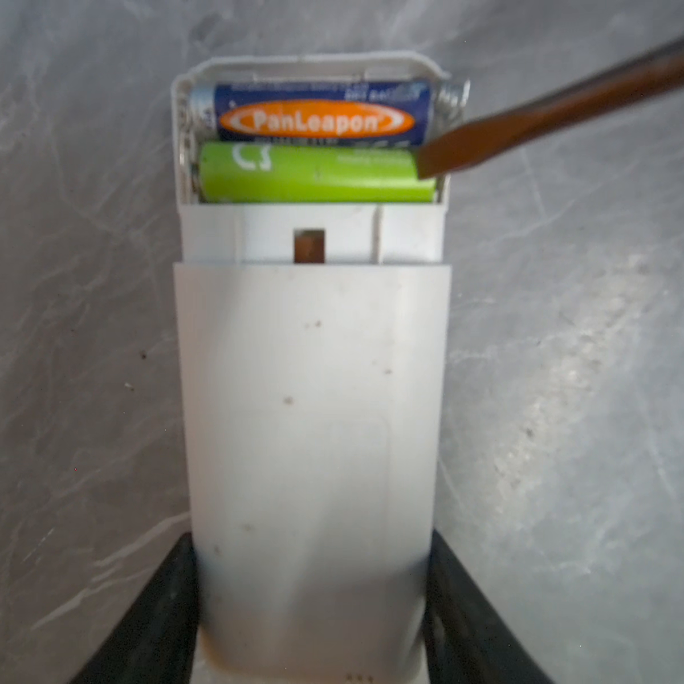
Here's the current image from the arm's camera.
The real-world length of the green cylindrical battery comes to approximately 0.039m.
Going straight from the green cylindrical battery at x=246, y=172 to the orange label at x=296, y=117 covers 0.013m.
